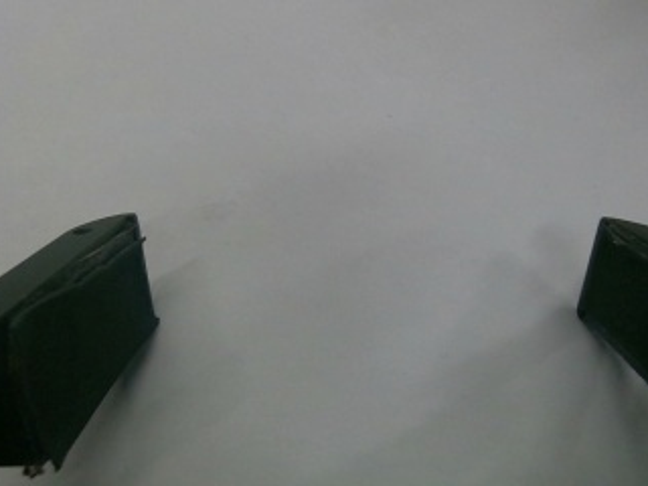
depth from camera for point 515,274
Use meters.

Approximately 0.103 m.

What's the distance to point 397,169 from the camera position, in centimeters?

Somewhere near 12.0 cm.

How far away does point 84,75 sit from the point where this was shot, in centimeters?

The depth is 13.9 cm.

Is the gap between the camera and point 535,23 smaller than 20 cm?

Yes.

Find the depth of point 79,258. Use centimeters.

Point 79,258 sits about 6.9 cm away.

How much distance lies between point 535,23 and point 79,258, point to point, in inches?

Roughly 6.6 in in a straight line.

